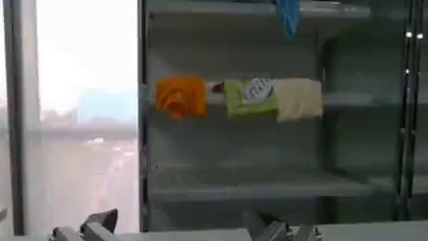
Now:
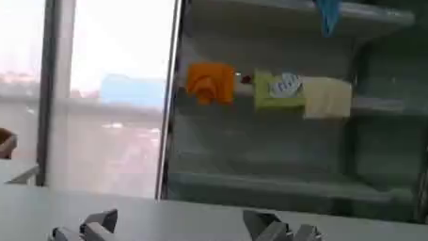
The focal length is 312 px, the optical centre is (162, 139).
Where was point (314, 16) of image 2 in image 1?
[276, 19]
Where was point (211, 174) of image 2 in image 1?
[193, 189]
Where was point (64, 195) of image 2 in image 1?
out of view
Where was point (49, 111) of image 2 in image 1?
[20, 140]
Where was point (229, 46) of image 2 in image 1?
[197, 55]
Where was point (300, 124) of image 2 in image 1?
[275, 127]
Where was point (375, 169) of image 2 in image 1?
[354, 162]
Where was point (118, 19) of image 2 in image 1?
[81, 39]
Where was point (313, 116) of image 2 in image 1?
[287, 118]
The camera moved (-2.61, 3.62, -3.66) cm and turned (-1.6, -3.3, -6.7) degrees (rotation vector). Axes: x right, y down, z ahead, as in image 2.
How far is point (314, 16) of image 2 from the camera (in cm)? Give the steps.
Same point in image 1: (276, 19)
Lens distortion: small
Corrected for the turn = (276, 19) rotated by (1.6, 3.3, 6.7) degrees = (313, 22)
Parallax in y = 22 - 16 = 6 px, too small to triangulate
Estimated depth ≈ 123.0 cm
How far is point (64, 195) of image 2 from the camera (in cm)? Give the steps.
Same point in image 1: out of view, so can't triangulate
Estimated depth ≈ 61.9 cm
